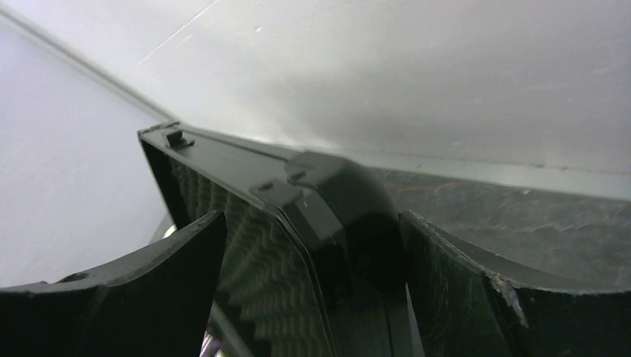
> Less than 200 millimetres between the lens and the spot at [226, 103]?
no
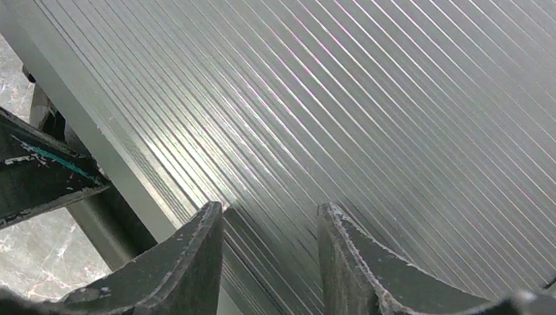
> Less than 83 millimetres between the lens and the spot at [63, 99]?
no
